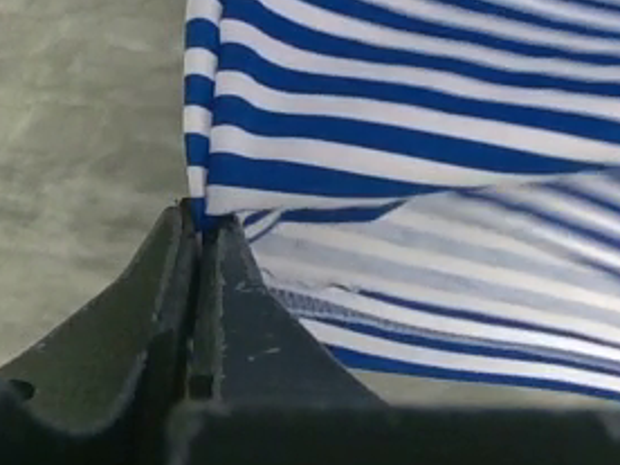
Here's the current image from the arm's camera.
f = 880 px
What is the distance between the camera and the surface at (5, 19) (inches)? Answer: 7.7 inches
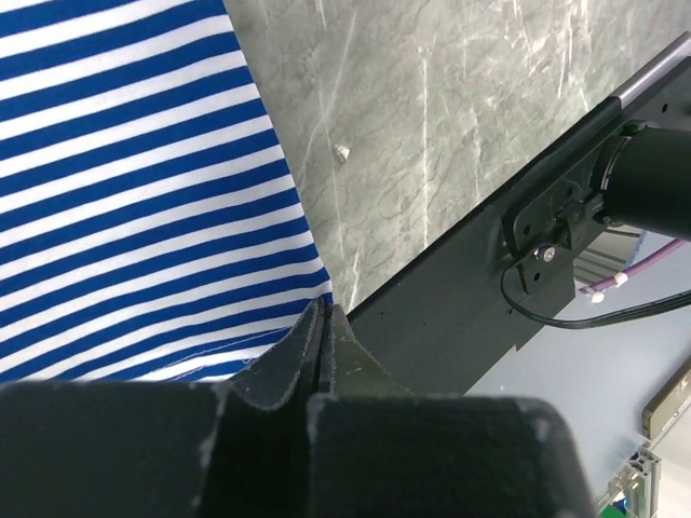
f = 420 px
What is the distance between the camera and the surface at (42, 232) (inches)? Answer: 5.5 inches
